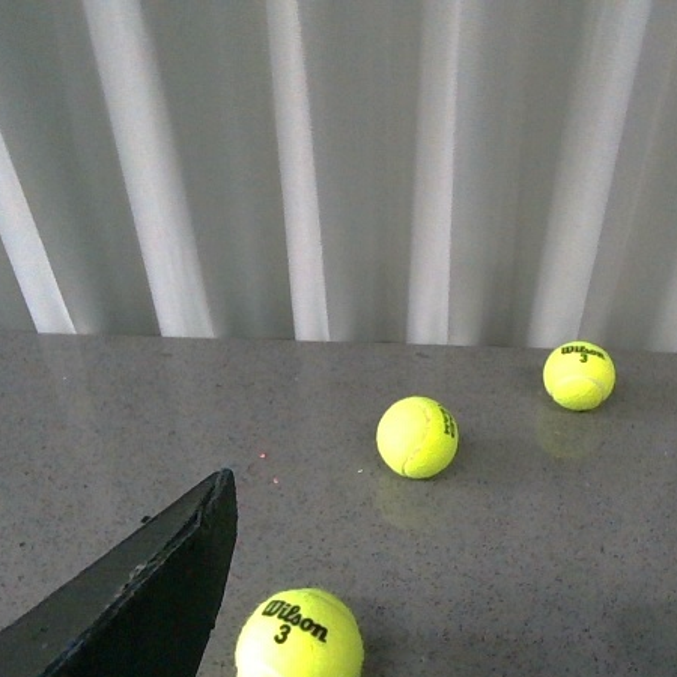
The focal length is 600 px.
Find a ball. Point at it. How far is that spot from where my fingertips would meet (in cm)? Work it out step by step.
Where the fingertips would meet: at (474, 496), depth ≈ 10.2 cm
Ball: at (300, 643), depth ≈ 31.0 cm
Ahead = object depth - fingertip depth = 31.0 - 10.2 = 20.8 cm
Right of the fingertips ≈ -7.2 cm
Down from the fingertips ≈ 12.0 cm
Total distance = sqrt(ahead^2 + right^2 + down^2) = sqrt(20.8^2 + (-7.2)^2 + 12.0^2) = 25.1 cm
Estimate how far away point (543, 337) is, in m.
0.717
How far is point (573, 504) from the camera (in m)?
0.493
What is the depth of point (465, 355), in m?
0.697
